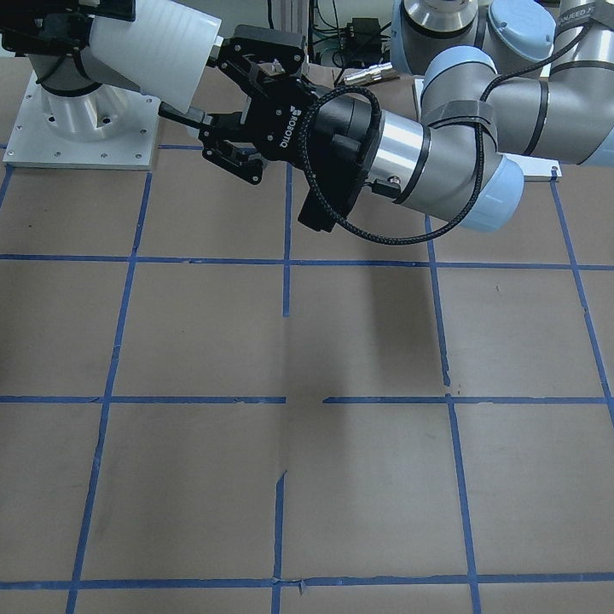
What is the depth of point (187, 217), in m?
1.005
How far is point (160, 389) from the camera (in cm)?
85.1
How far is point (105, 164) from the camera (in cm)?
104.1
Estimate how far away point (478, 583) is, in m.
0.742
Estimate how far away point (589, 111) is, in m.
0.581
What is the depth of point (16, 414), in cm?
82.7
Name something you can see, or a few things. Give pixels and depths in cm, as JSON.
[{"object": "frosted white cup", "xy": [162, 53], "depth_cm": 44.8}]
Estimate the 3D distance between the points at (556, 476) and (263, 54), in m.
0.659
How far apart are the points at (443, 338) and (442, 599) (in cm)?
36.5
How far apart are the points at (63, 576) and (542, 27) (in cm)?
102.7
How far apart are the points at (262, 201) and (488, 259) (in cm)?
39.7
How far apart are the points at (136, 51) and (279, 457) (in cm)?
54.0
